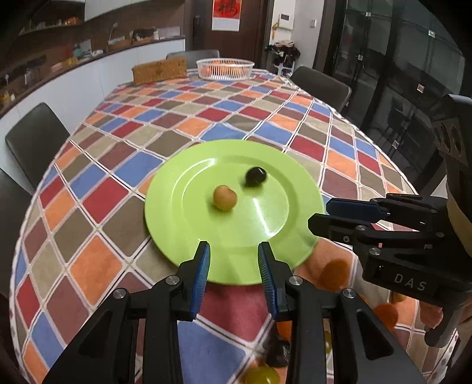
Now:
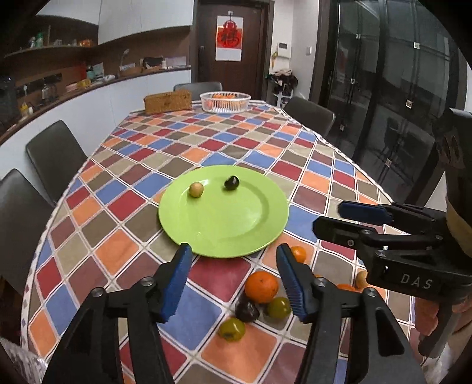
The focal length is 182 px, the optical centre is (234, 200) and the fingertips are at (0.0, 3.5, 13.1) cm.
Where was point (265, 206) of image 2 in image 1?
[292, 197]
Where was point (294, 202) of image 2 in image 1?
[323, 191]
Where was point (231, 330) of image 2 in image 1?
out of view
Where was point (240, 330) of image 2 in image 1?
[272, 381]
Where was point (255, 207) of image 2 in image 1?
[280, 200]
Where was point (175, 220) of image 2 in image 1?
[168, 222]
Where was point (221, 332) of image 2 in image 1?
[247, 382]
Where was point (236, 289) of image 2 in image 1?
[262, 324]
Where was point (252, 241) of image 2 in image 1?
[281, 250]
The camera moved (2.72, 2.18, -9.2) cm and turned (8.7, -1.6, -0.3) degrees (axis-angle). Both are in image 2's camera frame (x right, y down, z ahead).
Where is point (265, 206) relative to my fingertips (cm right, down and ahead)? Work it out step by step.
In image 1: (292, 197)
Lens distortion: small
Without the rotation = (292, 197) rotated by (-8.7, 1.6, 0.3) degrees = (298, 225)
Shift in x = 298 - 265 = 33 px
Pixels from centre = 298 - 234 = 64 px
Depth = (focal length × move right - pixels from centre × move ahead) / shift = (182 × 2.72 - 64 × (-9.2)) / 33 = (495.04 - (-588.8)) / 33 = 1083.84 / 33 = 32.8 cm
Right of the camera ≈ 5.7 cm
Down from the camera ≈ 0.9 cm
Offset = (right, down, depth) - fingertips = (5.7, 0.9, 32.8) - (0.0, 3.5, 13.1) = (5.7, -2.6, 19.7) cm
Between the fingers? no
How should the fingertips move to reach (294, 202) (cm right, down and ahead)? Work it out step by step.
In image 1: (323, 191)
Lens distortion: too large to triangulate
Depth ≈ 34.2 cm
Right of the camera ≈ 11.7 cm
Down from the camera ≈ 0.3 cm
Offset = (right, down, depth) - fingertips = (11.7, 0.3, 34.2) - (0.0, 3.5, 13.1) = (11.7, -3.2, 21.1) cm
Between the fingers? no
